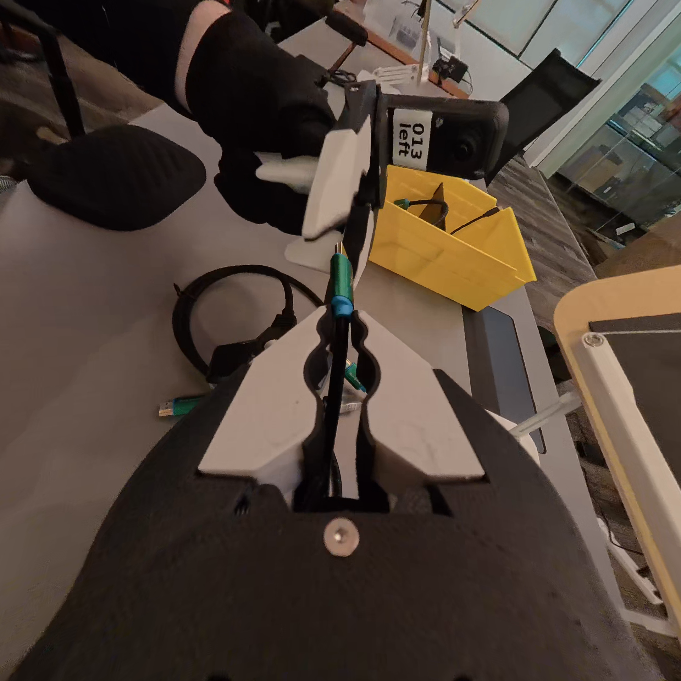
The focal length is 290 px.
Tell me the depth offset from the grey table @ column 92, row 294 to the yellow bin @ column 449, row 258. Give it in m.
Answer: 0.150
Tell me the depth offset from the surface at column 332, row 333 to the surface at column 215, row 36. Give it in m.
Answer: 0.062
Tell me the depth offset from the surface at column 400, row 352 to the surface at column 534, row 171. Give it in m.
Answer: 4.121
Tell me the depth offset from the surface at column 509, row 612 to the surface at column 76, row 354. Give it in m.
Answer: 0.197
dist the surface at column 332, row 333 to the grey table @ column 92, row 294 (m)?
Answer: 0.270
Estimate how far from the lens the surface at column 342, row 99 is. Give it in m.
Answer: 0.822
Distance from the surface at column 509, row 612 to the yellow bin @ column 449, row 258 (m)?
Answer: 0.431
